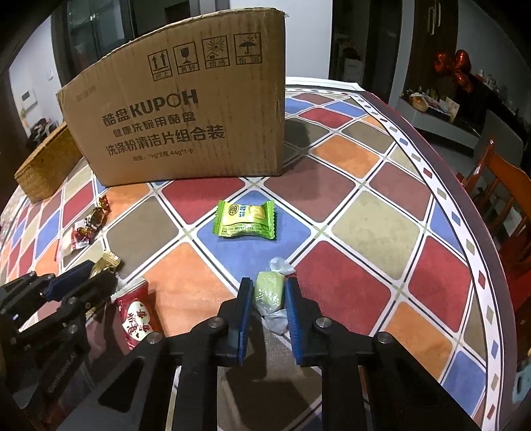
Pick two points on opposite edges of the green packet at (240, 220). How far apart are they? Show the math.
Physical size: about 4.7 cm
Endpoints: (213, 220), (275, 220)
Size in the image = 275 - 213 = 62 px
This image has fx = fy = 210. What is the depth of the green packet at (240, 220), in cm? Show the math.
Depth = focal length * physical size / size in the image = 210 * 4.7 / 62 = 15.9 cm
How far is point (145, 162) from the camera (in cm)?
17.2
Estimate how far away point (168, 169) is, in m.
0.182
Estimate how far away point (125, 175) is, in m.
0.186
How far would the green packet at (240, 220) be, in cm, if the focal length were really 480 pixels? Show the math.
Depth = focal length * physical size / size in the image = 480 * 4.7 / 62 = 36.4 cm
